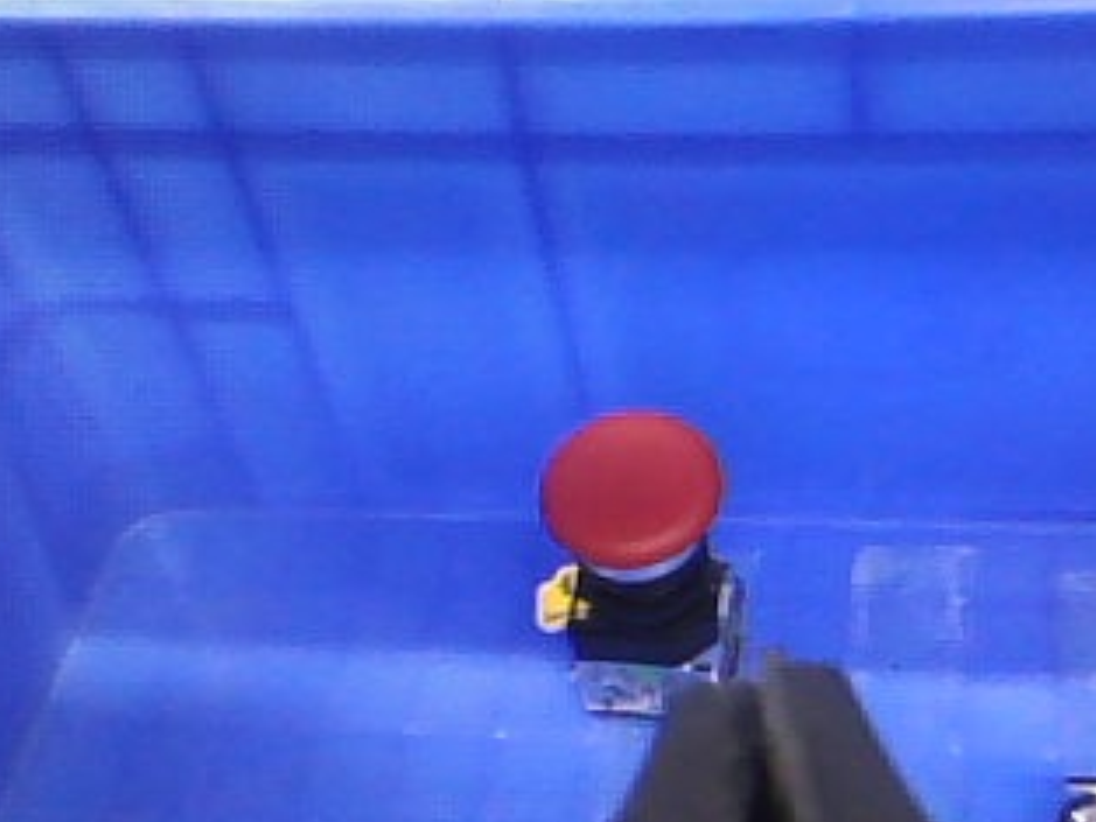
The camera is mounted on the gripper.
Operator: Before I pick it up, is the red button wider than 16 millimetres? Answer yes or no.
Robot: Yes.
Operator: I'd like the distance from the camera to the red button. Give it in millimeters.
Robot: 338
